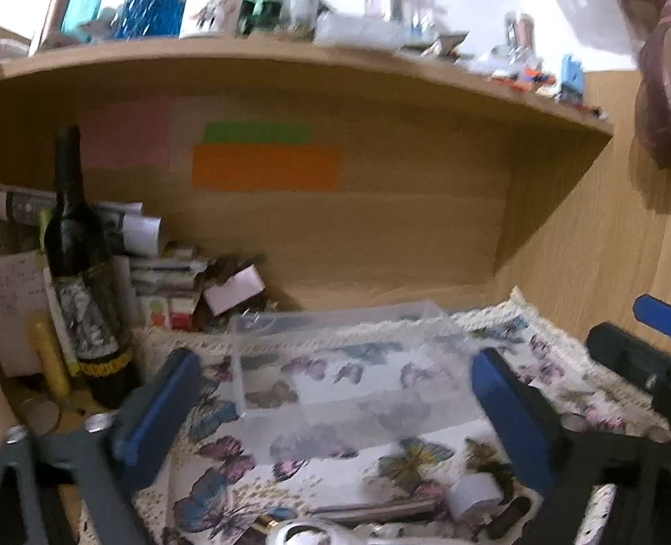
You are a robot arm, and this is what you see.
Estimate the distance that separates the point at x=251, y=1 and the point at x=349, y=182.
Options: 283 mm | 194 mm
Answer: 283 mm
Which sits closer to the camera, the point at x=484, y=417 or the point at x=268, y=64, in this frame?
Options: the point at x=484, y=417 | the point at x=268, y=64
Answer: the point at x=268, y=64
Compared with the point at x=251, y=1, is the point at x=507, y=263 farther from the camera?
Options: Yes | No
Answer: Yes
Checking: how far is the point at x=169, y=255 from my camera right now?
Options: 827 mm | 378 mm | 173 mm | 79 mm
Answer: 378 mm
